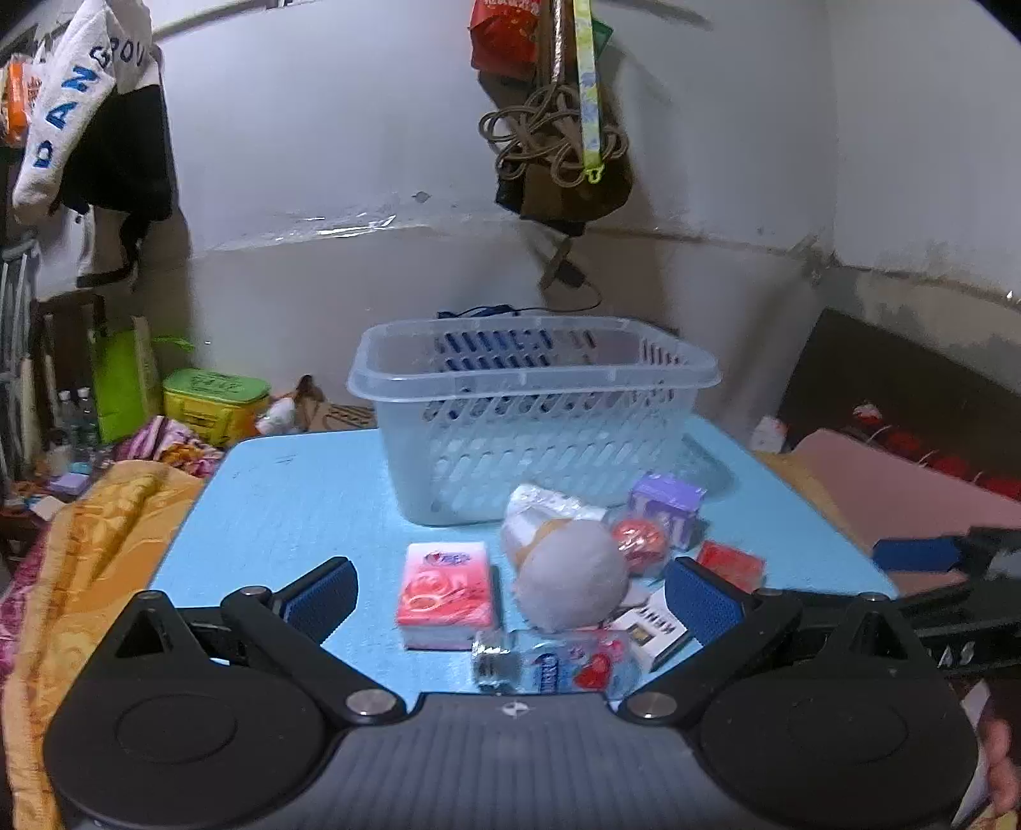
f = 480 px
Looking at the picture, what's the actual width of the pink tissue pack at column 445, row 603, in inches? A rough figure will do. 2 inches.
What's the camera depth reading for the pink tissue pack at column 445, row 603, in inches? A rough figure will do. 10 inches.
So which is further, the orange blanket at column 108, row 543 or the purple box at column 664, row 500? The orange blanket.
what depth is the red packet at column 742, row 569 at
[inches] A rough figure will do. 11 inches.
